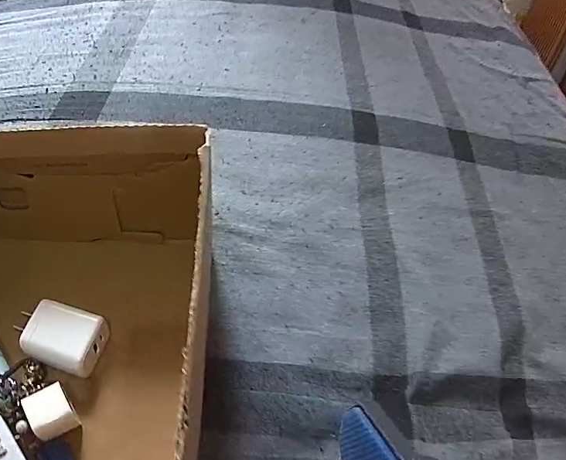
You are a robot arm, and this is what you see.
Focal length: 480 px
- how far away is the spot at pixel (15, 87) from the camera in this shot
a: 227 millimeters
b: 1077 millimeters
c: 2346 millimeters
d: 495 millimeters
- d
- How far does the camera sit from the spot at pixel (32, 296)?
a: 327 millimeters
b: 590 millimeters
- a
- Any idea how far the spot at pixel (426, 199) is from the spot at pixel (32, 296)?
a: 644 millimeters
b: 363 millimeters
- b
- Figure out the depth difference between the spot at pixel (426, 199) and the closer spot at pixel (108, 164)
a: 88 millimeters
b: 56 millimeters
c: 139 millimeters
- c
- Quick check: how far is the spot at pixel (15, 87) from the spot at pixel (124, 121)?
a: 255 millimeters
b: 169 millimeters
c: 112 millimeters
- b
